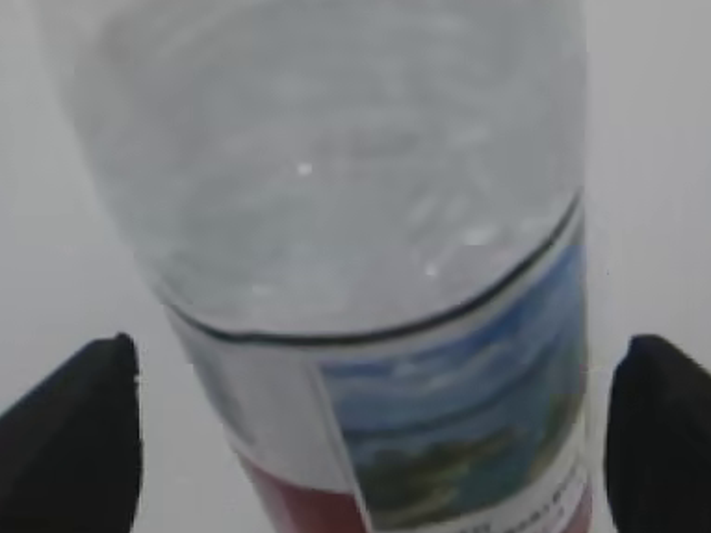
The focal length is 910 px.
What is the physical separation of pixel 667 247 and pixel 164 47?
0.754 ft

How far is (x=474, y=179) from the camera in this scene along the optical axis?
29.4 cm

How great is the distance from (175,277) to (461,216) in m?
0.091

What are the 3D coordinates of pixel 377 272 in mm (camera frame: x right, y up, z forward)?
(7, -2, 273)

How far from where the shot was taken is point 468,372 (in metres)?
0.113

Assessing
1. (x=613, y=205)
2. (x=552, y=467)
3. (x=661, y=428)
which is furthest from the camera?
(x=613, y=205)

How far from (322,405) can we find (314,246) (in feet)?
0.563

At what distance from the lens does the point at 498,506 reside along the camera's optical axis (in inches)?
5.44

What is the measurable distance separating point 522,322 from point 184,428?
0.154m

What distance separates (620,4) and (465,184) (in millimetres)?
116

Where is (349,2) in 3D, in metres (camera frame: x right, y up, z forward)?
(-0.002, 0.113, 0.384)

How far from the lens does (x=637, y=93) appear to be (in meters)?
0.309

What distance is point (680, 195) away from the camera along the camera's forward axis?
27.3 cm

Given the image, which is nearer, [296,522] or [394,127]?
[296,522]

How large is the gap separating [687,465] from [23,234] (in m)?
0.267

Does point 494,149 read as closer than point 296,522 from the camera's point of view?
No

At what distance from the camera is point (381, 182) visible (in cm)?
30.1

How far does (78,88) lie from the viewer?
0.375m

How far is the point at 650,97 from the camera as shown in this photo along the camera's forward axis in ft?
1.004

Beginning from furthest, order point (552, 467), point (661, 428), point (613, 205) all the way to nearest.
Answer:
point (613, 205)
point (552, 467)
point (661, 428)

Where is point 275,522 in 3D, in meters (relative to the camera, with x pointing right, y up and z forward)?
(-0.013, -0.043, 0.158)

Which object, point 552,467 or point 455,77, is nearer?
point 552,467

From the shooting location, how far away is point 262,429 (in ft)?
0.414
